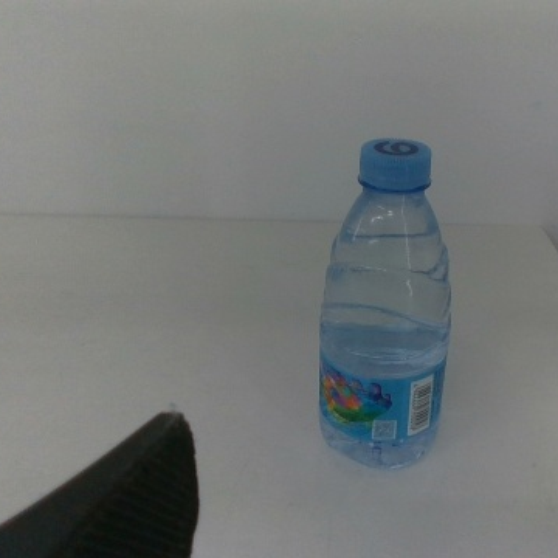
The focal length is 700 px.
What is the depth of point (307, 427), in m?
0.393
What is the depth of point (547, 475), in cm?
36.9
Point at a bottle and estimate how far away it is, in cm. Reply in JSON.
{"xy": [385, 303], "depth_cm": 32.4}
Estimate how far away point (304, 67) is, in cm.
56.8
